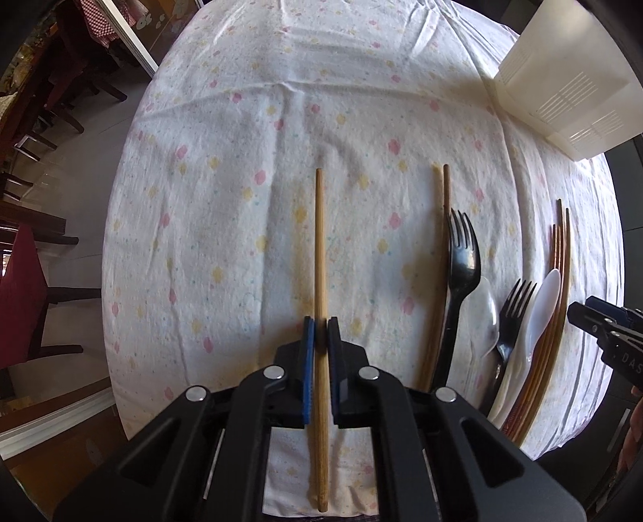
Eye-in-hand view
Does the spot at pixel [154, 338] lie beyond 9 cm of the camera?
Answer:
yes
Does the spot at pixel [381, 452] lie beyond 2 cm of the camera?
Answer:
yes
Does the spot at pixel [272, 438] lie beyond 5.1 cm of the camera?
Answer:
yes
